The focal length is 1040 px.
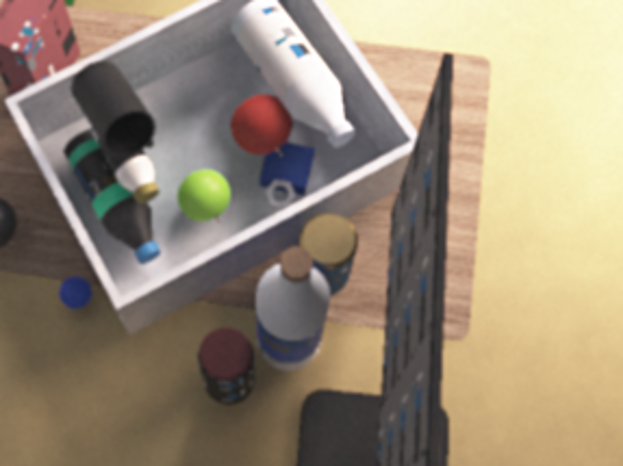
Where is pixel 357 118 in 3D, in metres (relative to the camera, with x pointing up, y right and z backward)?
(0.149, 0.058, -1.362)

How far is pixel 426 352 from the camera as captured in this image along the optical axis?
805 mm

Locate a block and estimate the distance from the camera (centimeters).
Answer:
(287, 167), 130.4 centimeters

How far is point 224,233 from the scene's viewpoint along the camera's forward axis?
130.1 cm

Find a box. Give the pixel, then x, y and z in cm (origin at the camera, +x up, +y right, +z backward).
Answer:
[31, 35], at (23.5, -33.2, -120.9)

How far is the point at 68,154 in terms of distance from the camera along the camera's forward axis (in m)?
1.278

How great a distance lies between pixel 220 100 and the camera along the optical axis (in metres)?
1.362

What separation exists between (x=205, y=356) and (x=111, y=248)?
253 mm

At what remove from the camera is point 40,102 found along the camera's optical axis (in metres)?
1.253

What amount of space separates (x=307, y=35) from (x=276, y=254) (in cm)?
30.2

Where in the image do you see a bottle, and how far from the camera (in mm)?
[291, 68], 1236 mm

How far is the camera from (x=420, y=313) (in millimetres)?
865

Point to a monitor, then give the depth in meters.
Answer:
[404, 451], 0.884 meters

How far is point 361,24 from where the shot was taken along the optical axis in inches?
55.67

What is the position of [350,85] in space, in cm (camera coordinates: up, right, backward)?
(18.6, 4.9, -132.3)

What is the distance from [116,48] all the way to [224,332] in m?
0.386

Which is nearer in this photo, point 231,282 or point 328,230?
point 328,230

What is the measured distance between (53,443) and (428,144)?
1.961 ft

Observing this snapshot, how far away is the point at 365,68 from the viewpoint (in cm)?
125.5
